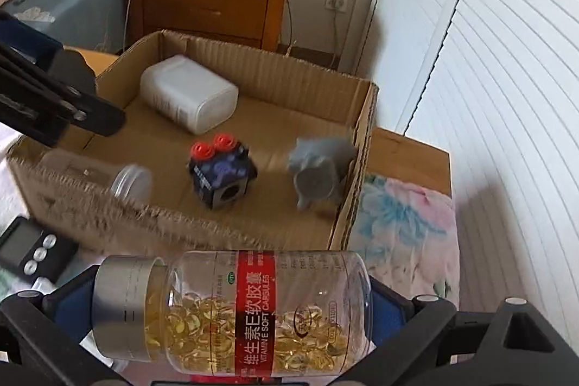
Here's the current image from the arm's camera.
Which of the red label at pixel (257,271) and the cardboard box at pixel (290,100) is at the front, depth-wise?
The red label is closer.
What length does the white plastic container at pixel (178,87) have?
It's 0.099 m long.
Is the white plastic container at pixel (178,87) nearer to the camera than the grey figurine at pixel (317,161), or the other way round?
Closer: the grey figurine
